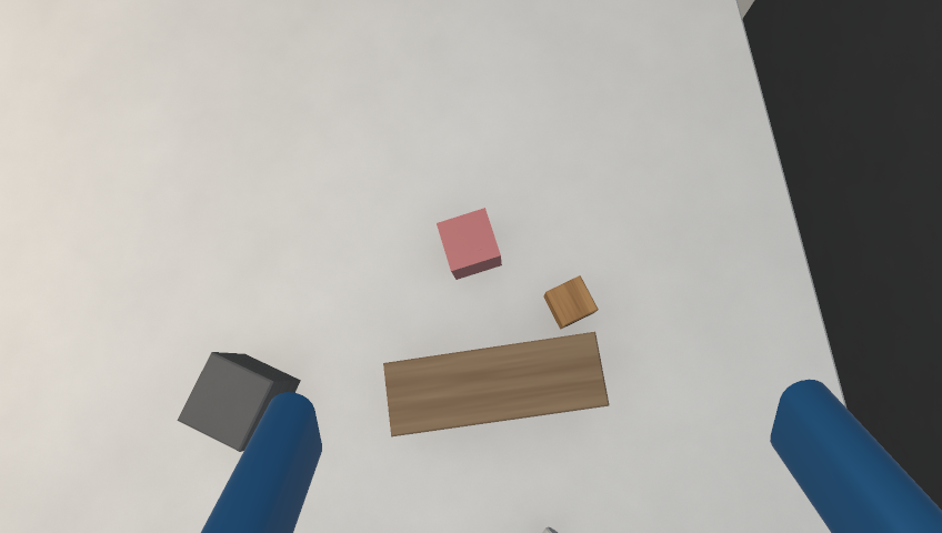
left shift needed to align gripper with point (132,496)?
yes
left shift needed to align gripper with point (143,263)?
yes
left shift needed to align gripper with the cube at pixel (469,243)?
yes
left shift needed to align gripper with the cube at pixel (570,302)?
no
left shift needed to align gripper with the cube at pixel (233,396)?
yes
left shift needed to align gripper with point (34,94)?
yes
